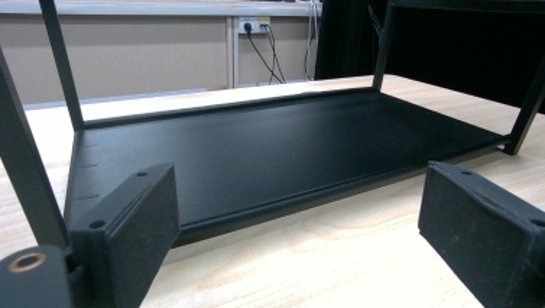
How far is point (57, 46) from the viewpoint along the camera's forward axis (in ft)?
0.777

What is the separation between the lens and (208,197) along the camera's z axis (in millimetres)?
187

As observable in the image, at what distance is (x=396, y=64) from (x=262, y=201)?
3.441 feet

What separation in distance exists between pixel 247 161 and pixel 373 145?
0.358 ft

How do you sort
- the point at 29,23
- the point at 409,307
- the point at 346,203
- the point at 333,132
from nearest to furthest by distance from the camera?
the point at 409,307 → the point at 346,203 → the point at 333,132 → the point at 29,23

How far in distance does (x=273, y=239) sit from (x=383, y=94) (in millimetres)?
300

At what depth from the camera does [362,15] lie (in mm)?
1298

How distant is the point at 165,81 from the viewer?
134.9 cm

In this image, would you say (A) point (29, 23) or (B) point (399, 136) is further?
(A) point (29, 23)

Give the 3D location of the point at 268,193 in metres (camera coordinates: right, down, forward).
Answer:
(-0.003, 0.024, 0.194)

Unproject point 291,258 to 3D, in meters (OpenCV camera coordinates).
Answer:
(0.010, 0.053, 0.161)

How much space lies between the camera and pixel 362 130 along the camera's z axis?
0.953 ft

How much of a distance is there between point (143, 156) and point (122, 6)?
3.780ft

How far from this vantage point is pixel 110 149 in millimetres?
241

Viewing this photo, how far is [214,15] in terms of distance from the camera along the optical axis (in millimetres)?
1336

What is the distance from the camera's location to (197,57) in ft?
4.515

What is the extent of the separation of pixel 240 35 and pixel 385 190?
4.482 feet

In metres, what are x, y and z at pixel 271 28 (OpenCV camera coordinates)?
(-0.007, -0.608, 1.520)

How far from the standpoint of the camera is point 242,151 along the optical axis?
24.3 centimetres

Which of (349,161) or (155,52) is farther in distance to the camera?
(155,52)

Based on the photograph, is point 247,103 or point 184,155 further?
point 247,103

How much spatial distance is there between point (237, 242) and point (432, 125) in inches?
9.46

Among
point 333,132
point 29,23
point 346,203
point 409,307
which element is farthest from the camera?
point 29,23
